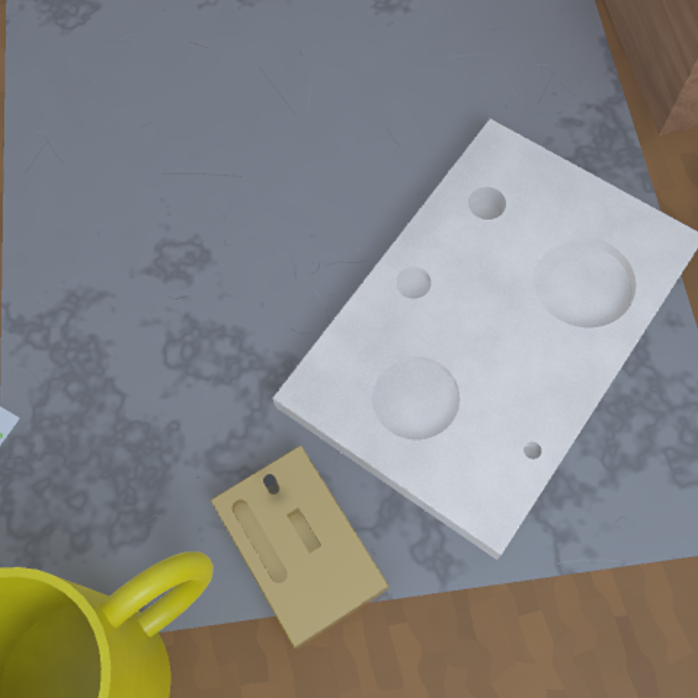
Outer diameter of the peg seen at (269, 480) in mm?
5
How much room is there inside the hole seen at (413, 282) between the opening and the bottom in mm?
6
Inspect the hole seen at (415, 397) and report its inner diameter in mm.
39
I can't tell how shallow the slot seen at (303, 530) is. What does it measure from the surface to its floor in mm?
8
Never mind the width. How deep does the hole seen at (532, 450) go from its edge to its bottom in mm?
6
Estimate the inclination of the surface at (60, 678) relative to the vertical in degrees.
90
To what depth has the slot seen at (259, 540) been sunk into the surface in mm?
6
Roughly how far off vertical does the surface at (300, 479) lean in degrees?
90
